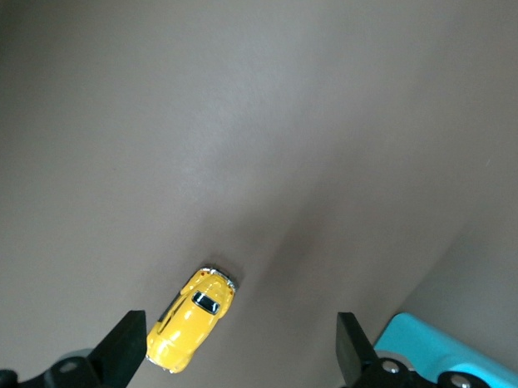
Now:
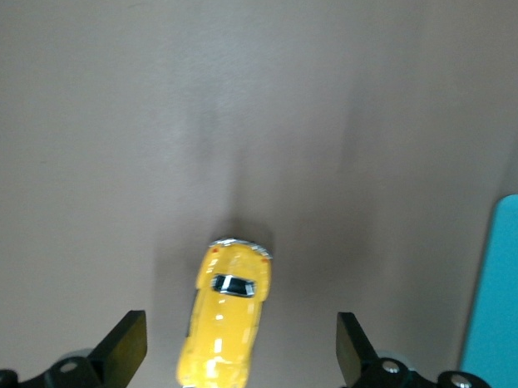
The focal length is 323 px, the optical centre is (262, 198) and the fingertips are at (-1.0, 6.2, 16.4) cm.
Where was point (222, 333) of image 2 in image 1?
[183, 329]
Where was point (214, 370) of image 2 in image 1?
[167, 351]
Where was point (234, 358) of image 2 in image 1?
[184, 349]
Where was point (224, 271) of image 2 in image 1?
[203, 290]
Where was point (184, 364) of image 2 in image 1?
[148, 339]
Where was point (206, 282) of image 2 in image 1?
[188, 292]
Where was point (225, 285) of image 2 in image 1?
[199, 299]
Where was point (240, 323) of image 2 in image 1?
[199, 327]
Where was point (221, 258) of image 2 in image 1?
[204, 281]
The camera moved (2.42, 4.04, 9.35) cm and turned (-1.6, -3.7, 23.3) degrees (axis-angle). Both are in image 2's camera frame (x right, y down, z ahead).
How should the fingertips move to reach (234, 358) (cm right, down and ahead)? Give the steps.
Match in image 1: (184, 349)
Lens distortion: small
Corrected for the turn = (184, 349) rotated by (1.6, 3.7, -23.3) degrees = (269, 351)
Shift in x = 269 - 234 = 35 px
Pixels from centre = 269 - 262 = 7 px
Depth = (focal length × move right - pixels from centre × move ahead) / shift = (323 × 2.42 - 7 × 9.35) / 35 = (781.66 - 65.45) / 35 = 716.21 / 35 = 20.5 cm
Right of the camera = (x - centre x) × depth / focal length = (234 - 262) × 20.5 / 323 = -1.8 cm
Down from the camera = (y - centre y) × depth / focal length = (358 - 198) × 20.5 / 323 = 10.2 cm
From the fingertips = (right, down, depth) - fingertips = (-1.8, 10.2, 20.5) - (-1.0, 6.2, 16.4) = (-0.8, 4.0, 4.1) cm
Would the fingertips close on that exact spot? no
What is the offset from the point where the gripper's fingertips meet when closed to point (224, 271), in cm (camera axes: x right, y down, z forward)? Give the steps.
Match in image 1: (203, 290)
Lens distortion: small
Corrected for the turn = (203, 290) rotated by (1.6, 3.7, -23.3) degrees = (263, 291)
Shift in x = 263 - 224 = 39 px
Pixels from centre = 263 - 262 = 1 px
Depth = (focal length × move right - pixels from centre × move ahead) / shift = (323 × 2.42 - 1 × 9.35) / 39 = (781.66 - 9.35) / 39 = 772.31 / 39 = 19.8 cm
Right of the camera = (x - centre x) × depth / focal length = (224 - 262) × 19.8 / 323 = -2.3 cm
Down from the camera = (y - centre y) × depth / focal length = (271 - 198) × 19.8 / 323 = 4.5 cm
From the fingertips = (right, down, depth) - fingertips = (-2.3, 4.5, 19.8) - (-1.0, 6.2, 16.4) = (-1.3, -1.7, 3.4) cm
Would the fingertips close on that exact spot? no
